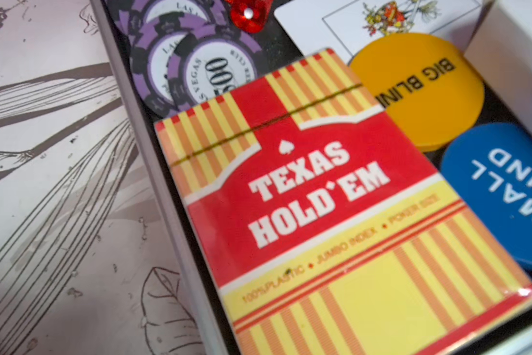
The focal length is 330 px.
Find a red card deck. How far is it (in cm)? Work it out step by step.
Pixel: (325, 245)
Edge pixels: (215, 293), (430, 162)
Size in the image = sqrt((430 - 215)^2 + (293 - 162)^2) = 252 px
Physical size ≈ 6.4 cm
Depth = focal length * physical size / size in the image = 330 * 6.4 / 252 = 8.4 cm
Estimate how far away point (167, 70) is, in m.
0.117
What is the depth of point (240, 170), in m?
0.092
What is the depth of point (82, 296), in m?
0.120
